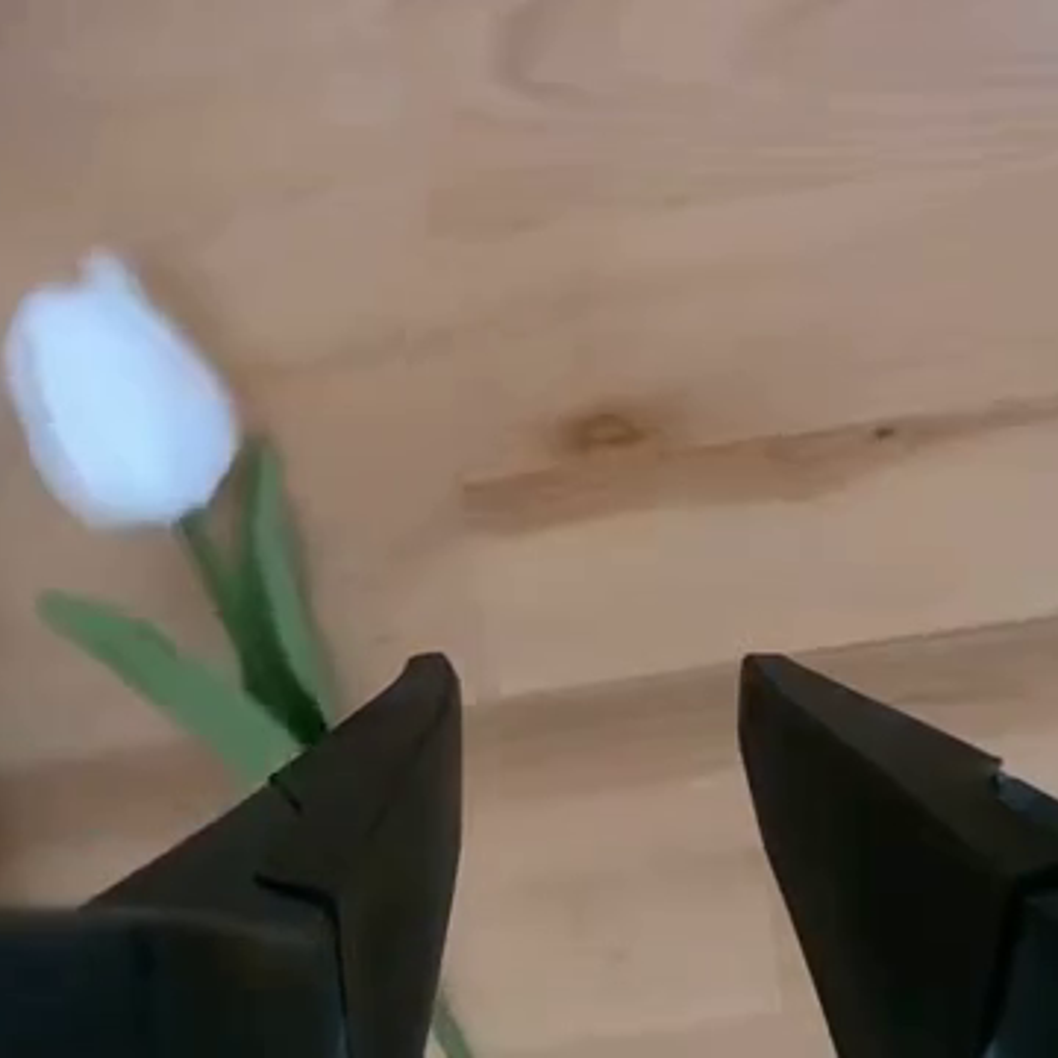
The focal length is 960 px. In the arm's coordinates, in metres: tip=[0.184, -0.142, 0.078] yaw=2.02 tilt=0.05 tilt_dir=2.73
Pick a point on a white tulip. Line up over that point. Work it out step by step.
White tulip: pixel (119, 392)
Spot straight below the gripper: (543, 499)
Gap right in the picture ~ -0.077 m
Gap up in the picture ~ 0.025 m
Picture right, in the arm's axes = (cos(yaw), sin(yaw)) = (cos(2.02), sin(2.02)) = (-0.434, 0.901)
Picture up, in the arm's axes = (-sin(yaw), cos(yaw)) = (-0.901, -0.434)
Move = gap right * picture right + gap up * picture up = -0.077 * (-0.434, 0.901) + 0.025 * (-0.901, -0.434) = (0.011, -0.080) m
Target = tip + move = (0.184, -0.142) + (0.011, -0.080) = (0.195, -0.222) m
Length of the move = sqrt(0.011**2 + (-0.080)**2) = 0.081 m
Lined up before moving (within 0.02 m)? 0.081 >= 0.02, so no
